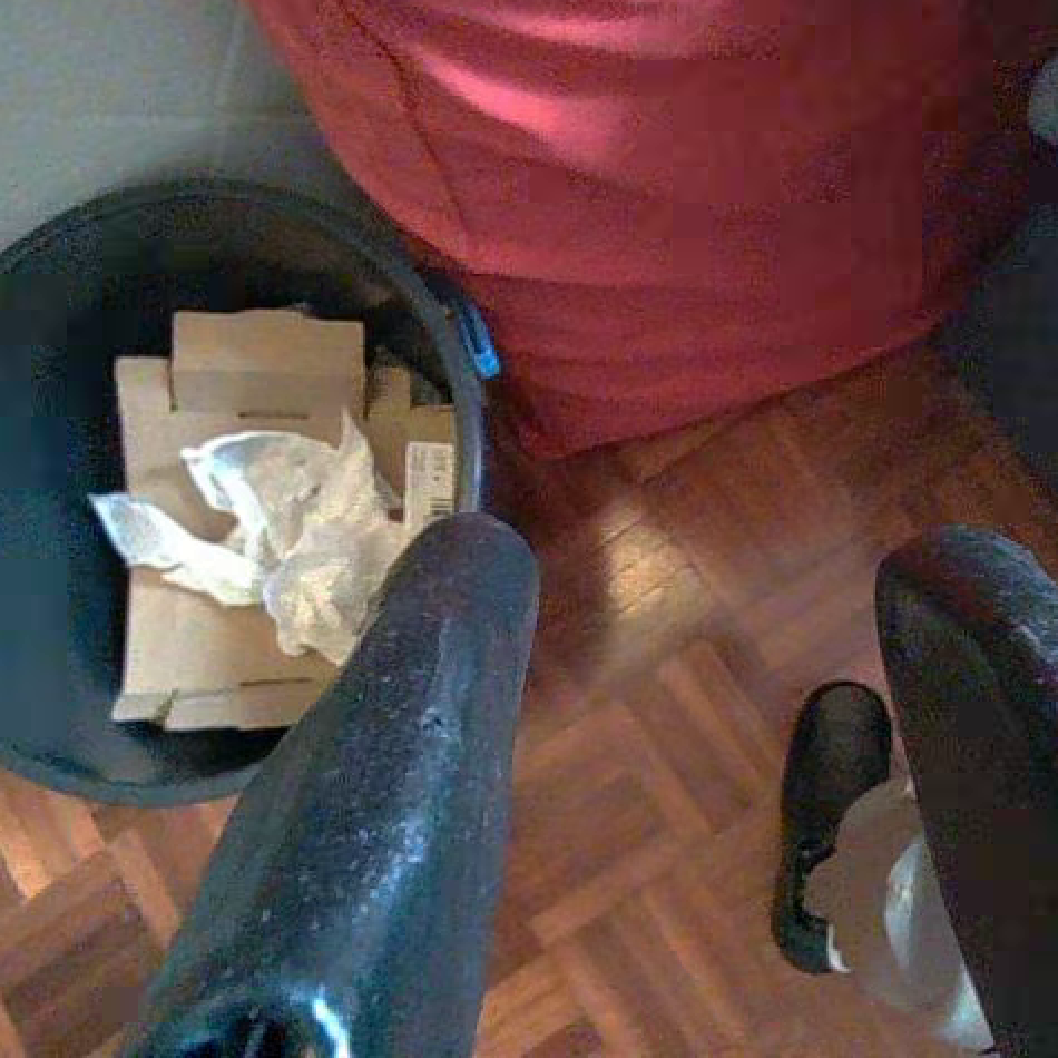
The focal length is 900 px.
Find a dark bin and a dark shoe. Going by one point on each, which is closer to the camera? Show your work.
Dark bin: at (61, 524), depth: about 51.9 cm
Dark shoe: at (829, 782), depth: about 61.7 cm
Comparison: 51.9 < 61.7
Closer: dark bin
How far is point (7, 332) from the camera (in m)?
0.456
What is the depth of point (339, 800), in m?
0.059
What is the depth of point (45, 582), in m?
0.505
